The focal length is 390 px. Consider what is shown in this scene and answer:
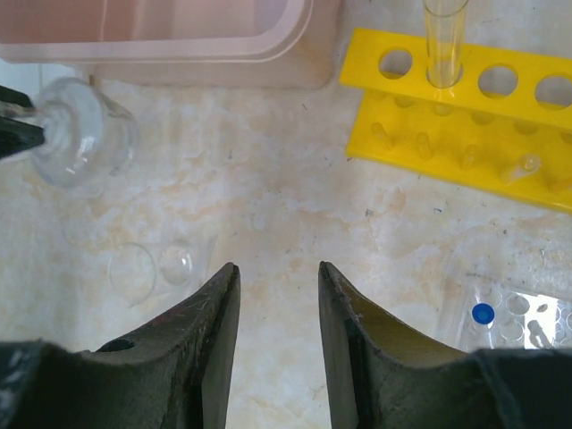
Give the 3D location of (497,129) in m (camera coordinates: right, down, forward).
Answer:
(0.165, -0.066, 0.298)

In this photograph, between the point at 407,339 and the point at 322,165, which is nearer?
the point at 407,339

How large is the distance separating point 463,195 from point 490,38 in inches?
5.12

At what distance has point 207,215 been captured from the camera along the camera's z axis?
16.16 inches

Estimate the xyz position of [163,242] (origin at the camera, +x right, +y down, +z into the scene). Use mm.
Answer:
(-137, 31, 432)

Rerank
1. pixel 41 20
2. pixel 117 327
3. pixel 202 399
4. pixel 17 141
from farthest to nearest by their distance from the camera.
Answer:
pixel 117 327
pixel 41 20
pixel 17 141
pixel 202 399

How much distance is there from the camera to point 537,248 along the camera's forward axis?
29.9 cm

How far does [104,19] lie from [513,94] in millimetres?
401

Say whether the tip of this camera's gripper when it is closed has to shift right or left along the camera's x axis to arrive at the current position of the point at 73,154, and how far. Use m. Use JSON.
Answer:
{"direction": "left", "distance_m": 0.141}

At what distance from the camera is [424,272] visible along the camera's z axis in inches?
12.97

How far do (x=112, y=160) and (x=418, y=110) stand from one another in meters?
0.245

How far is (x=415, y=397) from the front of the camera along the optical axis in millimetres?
48

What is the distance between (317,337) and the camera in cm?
36.3

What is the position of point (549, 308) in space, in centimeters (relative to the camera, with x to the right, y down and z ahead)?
(20.5, 7.3, 29.5)

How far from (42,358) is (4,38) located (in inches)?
15.64

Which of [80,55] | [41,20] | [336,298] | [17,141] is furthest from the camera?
[41,20]

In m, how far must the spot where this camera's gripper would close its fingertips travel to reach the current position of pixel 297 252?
0.225

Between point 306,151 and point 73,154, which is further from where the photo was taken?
point 306,151

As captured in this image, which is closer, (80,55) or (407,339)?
(407,339)

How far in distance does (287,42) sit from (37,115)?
0.169 metres

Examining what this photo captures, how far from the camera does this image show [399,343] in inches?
2.97

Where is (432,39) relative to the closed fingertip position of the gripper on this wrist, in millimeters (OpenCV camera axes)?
(74, -107, 40)

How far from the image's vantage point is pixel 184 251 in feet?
1.380

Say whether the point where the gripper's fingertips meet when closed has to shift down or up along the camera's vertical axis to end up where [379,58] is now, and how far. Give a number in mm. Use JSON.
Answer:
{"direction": "up", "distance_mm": 126}

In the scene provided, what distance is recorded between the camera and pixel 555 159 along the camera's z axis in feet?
0.930

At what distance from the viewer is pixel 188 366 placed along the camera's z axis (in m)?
0.068

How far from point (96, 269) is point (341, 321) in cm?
44.9
